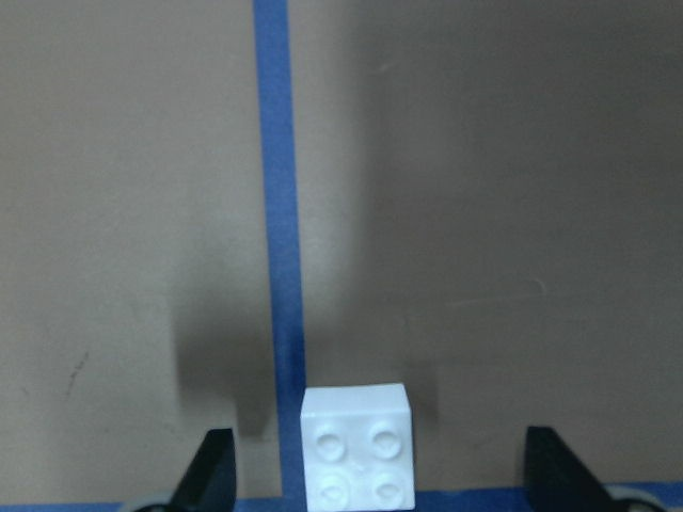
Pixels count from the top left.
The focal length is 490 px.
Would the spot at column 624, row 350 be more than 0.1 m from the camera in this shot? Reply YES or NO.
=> YES
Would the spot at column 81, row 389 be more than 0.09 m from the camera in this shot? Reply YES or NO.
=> YES
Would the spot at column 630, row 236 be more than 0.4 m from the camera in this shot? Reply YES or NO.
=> NO
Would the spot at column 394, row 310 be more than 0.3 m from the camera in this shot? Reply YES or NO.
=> NO
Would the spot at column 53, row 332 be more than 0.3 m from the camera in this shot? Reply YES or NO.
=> NO
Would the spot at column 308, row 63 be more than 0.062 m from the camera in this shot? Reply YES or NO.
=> YES
